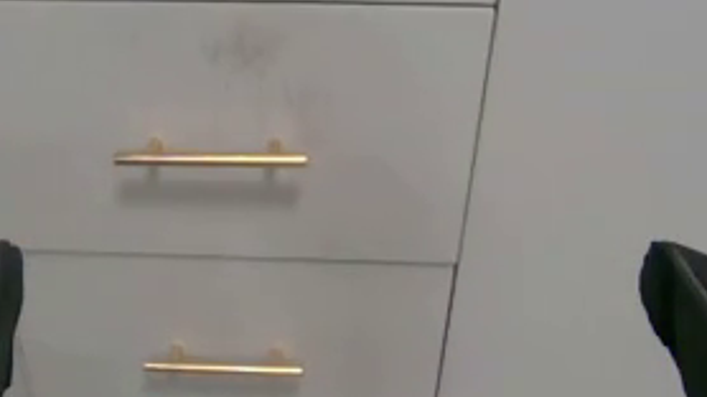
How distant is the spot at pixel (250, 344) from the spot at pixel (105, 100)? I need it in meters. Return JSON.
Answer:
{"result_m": 0.286}
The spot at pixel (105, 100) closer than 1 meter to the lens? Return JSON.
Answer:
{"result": true}
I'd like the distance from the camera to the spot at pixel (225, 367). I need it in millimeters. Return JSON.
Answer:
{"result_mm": 803}
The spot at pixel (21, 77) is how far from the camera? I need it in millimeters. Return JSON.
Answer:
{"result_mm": 636}
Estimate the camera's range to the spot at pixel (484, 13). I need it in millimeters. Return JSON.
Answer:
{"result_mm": 632}
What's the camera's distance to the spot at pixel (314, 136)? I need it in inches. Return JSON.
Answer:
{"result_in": 26.7}
